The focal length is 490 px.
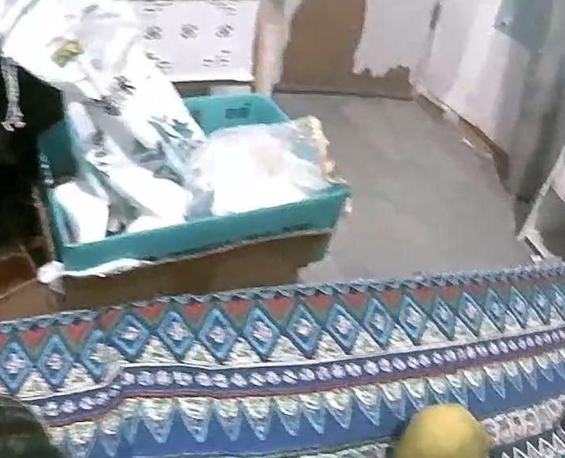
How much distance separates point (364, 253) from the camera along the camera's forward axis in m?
1.117

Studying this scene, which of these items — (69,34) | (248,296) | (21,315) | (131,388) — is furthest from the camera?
(21,315)

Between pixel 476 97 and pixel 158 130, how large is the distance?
1.521 metres

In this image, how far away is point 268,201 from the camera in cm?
60.2

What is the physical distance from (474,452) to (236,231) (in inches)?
14.10

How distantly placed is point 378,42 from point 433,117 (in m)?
0.362

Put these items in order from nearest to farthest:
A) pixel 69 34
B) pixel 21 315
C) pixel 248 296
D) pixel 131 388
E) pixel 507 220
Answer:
1. pixel 131 388
2. pixel 248 296
3. pixel 69 34
4. pixel 21 315
5. pixel 507 220

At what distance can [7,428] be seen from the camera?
10.71 inches

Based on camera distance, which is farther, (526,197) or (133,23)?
(526,197)

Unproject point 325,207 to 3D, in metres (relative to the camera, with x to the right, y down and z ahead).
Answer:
(0.054, -0.029, 0.619)

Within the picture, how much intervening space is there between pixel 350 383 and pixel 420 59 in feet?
5.855

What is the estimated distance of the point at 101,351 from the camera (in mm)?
354

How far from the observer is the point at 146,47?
69.5 cm

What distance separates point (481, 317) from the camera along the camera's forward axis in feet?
1.525

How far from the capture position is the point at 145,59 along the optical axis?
0.620m

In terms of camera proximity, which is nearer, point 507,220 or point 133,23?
point 133,23

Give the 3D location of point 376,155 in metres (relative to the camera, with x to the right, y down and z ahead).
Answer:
(0.292, -0.239, 1.510)

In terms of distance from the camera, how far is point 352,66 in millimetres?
1809

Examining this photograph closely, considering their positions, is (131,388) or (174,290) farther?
(174,290)

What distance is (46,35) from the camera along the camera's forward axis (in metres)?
0.437

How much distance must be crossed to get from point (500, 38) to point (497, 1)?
0.477ft

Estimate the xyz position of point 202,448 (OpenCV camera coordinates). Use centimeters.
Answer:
(-5.2, 14.5, 29.9)

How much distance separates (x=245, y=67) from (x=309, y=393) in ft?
1.890
